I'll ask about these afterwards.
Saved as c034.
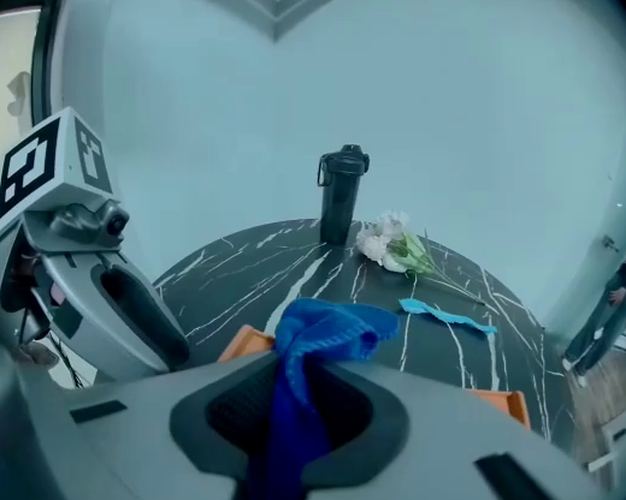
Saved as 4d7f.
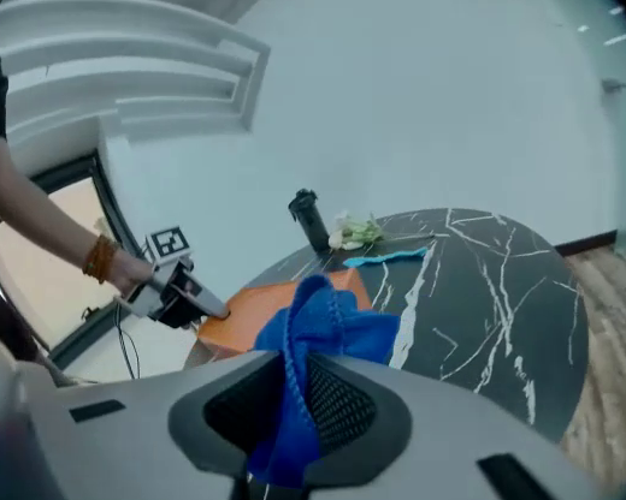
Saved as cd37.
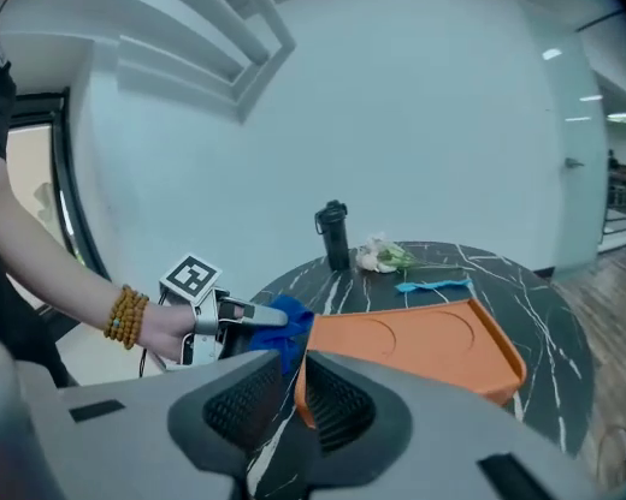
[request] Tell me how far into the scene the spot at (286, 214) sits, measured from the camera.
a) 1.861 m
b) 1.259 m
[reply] b
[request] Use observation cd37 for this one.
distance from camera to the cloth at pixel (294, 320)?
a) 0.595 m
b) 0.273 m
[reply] b
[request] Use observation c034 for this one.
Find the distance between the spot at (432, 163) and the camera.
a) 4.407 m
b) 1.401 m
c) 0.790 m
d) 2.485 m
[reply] c
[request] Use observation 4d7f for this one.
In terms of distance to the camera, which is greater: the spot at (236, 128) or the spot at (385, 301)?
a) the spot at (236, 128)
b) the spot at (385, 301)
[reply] a
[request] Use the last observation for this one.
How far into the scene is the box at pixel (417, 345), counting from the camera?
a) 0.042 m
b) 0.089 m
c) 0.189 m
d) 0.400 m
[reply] c
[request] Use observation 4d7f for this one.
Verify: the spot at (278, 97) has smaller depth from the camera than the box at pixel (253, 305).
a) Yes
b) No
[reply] b
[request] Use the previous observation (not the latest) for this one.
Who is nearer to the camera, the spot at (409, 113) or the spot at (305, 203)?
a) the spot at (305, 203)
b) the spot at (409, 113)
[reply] a
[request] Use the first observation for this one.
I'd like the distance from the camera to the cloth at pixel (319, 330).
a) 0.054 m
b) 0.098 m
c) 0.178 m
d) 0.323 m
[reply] b
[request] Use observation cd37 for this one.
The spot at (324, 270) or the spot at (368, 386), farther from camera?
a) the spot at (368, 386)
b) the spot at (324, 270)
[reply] b
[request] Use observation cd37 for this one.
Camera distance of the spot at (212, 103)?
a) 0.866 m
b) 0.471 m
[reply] a
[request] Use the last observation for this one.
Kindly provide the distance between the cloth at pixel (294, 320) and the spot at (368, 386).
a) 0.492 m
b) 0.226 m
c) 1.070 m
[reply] b
